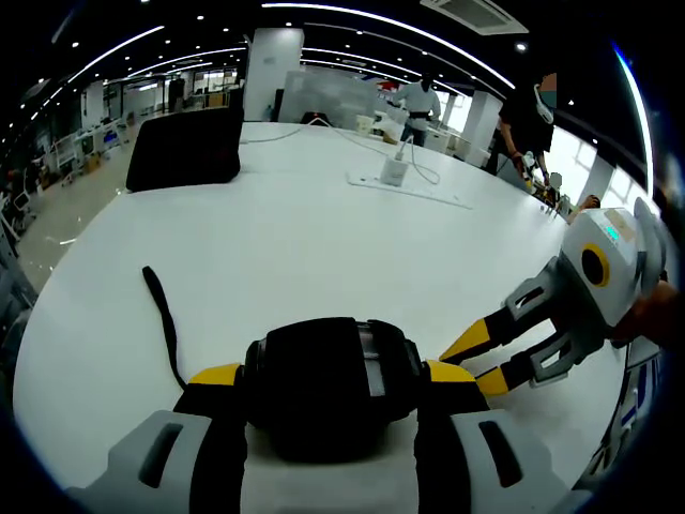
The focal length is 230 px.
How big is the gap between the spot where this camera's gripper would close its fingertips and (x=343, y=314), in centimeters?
7.9

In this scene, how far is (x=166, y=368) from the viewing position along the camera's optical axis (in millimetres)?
121

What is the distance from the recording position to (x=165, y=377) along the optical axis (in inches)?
4.58

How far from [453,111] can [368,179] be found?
6751 millimetres

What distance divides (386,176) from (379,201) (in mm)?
86

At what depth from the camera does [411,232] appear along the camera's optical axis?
31.4 cm

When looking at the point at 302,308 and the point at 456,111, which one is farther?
the point at 456,111

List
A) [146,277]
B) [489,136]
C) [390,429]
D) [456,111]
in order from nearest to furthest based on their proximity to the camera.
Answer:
1. [390,429]
2. [146,277]
3. [489,136]
4. [456,111]

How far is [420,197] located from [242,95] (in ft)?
17.379

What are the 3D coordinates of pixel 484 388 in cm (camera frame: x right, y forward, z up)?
(10.5, 11.6, -9.0)

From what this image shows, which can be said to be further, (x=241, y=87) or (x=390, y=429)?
(x=241, y=87)

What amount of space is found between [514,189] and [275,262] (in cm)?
136.2

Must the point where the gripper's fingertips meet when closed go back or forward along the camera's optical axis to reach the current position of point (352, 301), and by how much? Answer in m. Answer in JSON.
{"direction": "forward", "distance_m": 0.091}

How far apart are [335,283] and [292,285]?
0.136ft

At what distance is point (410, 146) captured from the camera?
872 millimetres

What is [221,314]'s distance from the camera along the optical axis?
0.558 feet

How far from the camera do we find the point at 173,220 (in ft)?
0.808

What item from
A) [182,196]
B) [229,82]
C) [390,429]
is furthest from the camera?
[229,82]

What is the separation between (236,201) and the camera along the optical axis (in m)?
0.297

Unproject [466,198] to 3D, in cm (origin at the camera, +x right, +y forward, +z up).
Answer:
(33.7, 50.5, 16.2)

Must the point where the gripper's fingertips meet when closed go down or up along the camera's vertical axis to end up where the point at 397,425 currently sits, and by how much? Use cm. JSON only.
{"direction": "down", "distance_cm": 6.0}

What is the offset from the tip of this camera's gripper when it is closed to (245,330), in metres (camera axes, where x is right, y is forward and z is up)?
(-0.076, 0.049, 0.003)

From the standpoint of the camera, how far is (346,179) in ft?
1.366

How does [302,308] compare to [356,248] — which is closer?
[302,308]

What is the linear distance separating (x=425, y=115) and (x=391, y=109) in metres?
2.258

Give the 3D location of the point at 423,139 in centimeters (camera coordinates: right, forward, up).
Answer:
(118.4, 261.7, 165.3)

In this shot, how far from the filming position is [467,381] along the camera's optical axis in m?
0.078
